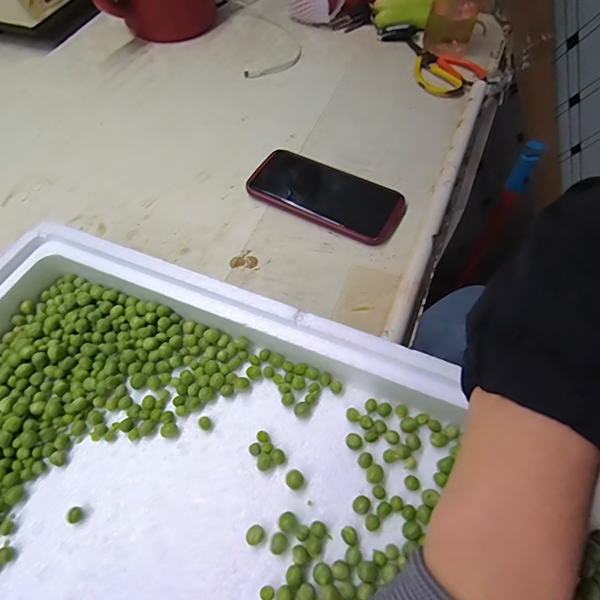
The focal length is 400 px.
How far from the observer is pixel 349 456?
0.28m

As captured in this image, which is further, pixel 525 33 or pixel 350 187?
pixel 525 33

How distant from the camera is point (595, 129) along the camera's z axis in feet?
2.90

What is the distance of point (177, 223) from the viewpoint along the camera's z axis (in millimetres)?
453

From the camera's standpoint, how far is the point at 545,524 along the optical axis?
0.16 meters

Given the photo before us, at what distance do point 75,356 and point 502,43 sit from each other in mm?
771

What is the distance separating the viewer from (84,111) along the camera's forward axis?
578 millimetres

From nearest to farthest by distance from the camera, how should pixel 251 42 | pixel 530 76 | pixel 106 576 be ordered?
pixel 106 576
pixel 251 42
pixel 530 76

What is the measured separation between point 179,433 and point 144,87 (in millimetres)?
539

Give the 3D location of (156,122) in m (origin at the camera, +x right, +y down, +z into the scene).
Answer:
(-0.200, -0.248, 0.564)

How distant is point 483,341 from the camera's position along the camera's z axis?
21.0 cm

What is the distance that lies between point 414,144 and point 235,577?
49.3 cm

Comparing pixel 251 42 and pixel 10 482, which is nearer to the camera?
pixel 10 482

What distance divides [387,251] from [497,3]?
0.60 metres

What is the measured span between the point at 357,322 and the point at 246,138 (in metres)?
0.30

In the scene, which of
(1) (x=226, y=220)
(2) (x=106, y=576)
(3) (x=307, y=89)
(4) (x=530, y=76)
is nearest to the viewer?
(2) (x=106, y=576)

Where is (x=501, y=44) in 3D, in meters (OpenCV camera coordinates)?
(0.329, -0.418, 0.661)

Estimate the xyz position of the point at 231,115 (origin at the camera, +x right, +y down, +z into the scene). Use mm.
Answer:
(-96, -257, 563)

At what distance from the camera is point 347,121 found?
556 mm

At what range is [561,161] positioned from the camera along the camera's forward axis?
36.93 inches

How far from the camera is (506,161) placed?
1.01 m

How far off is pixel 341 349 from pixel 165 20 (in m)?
0.67

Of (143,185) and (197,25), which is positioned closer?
(143,185)
